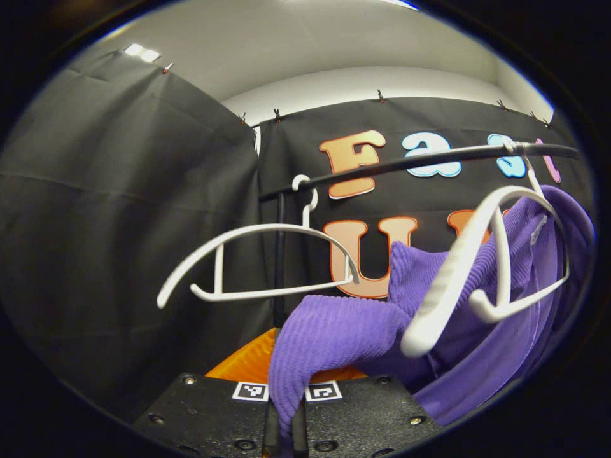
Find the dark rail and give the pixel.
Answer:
(422, 163)

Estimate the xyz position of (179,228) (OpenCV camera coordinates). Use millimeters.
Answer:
(-335, -4, 467)

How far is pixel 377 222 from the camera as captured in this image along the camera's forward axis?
64.4 cm

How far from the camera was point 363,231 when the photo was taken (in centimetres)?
65.4

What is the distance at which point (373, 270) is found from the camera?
0.632m

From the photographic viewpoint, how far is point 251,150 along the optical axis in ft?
2.902

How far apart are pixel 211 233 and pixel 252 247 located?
207 mm

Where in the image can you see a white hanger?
(454,280)

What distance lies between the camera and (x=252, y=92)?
1703 mm

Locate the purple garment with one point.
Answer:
(340, 331)

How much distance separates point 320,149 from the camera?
0.779 meters

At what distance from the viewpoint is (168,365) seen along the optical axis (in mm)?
321

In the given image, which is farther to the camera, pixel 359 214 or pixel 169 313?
pixel 359 214

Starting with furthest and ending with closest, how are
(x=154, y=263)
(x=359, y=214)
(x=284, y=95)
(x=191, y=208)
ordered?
(x=284, y=95), (x=359, y=214), (x=191, y=208), (x=154, y=263)

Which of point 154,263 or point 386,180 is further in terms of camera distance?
point 386,180

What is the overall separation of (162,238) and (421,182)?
806mm

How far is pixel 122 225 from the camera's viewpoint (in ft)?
1.026

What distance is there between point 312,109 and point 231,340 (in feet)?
3.839

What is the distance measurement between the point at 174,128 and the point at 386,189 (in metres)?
0.741

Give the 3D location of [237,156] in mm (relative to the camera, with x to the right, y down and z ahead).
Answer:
(-280, -346, 768)
